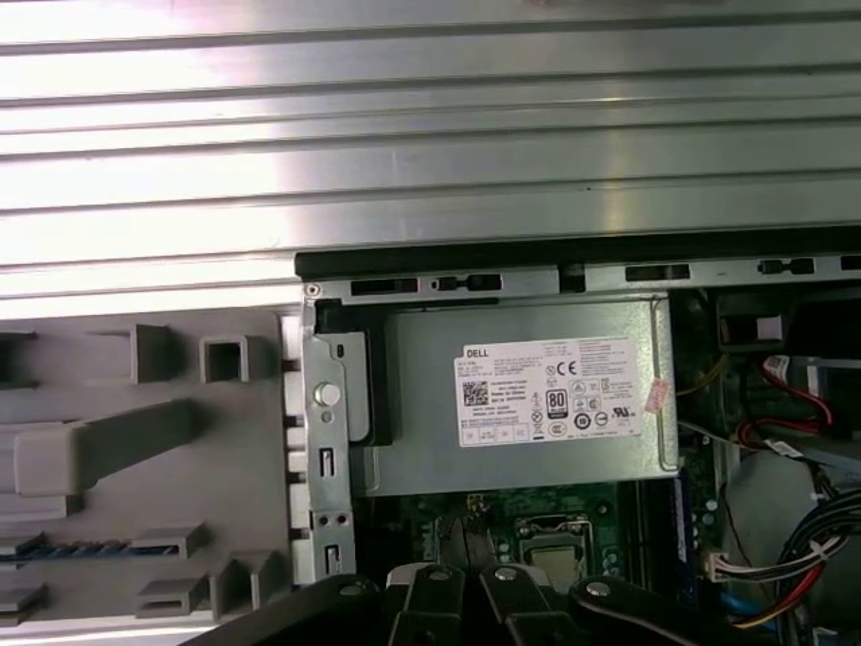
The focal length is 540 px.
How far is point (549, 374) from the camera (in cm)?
22.4
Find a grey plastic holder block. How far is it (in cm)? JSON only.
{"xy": [61, 460], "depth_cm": 23.1}
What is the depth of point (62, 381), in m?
0.368
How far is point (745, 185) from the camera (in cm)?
38.9
